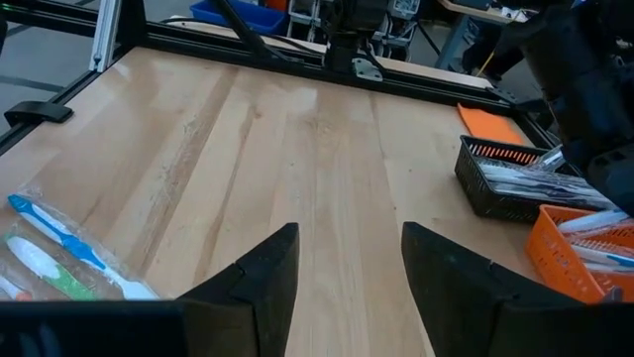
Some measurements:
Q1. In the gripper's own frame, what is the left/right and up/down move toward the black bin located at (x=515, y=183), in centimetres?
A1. Right: 23.2 centimetres, down: 8.7 centimetres.

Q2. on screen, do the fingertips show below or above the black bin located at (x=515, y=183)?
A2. Below.

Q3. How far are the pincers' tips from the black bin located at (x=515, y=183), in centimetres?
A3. Approximately 36.7 centimetres.

